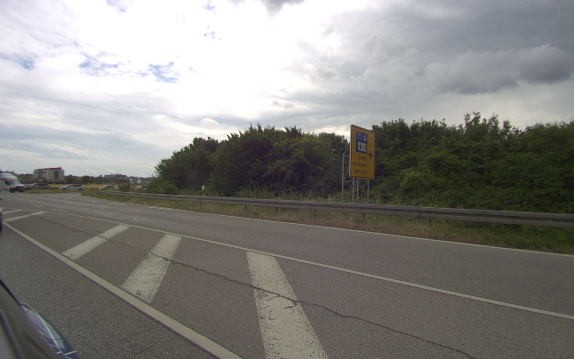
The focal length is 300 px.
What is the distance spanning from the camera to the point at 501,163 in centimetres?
1550

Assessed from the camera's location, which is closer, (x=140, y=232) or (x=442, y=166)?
(x=140, y=232)

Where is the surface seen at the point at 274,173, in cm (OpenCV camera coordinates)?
(-62, -37, 2283)

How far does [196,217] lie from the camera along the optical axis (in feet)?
42.7

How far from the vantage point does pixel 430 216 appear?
27.6ft

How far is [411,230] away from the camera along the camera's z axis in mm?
8369

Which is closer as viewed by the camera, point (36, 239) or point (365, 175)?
point (36, 239)

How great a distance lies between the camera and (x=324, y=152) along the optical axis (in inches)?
938

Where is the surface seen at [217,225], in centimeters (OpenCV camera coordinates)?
(-235, 162, 1072)

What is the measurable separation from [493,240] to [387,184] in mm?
11679

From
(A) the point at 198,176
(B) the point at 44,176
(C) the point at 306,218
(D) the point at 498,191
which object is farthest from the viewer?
(B) the point at 44,176

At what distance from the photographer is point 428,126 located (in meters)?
21.6

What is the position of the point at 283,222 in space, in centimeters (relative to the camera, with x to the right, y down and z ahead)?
(4, 158, 1114)

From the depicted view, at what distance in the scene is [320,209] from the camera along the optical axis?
10.9m

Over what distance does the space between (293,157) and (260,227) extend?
500 inches

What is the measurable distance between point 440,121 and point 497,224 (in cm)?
1611

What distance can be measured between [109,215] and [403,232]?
12.9 metres

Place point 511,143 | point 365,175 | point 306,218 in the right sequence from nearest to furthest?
point 306,218 < point 365,175 < point 511,143

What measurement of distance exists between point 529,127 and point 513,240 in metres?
16.8

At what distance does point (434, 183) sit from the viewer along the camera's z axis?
55.7 feet

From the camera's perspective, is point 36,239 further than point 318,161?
No

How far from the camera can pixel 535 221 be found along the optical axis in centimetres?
692

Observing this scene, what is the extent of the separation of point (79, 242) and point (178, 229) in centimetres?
275
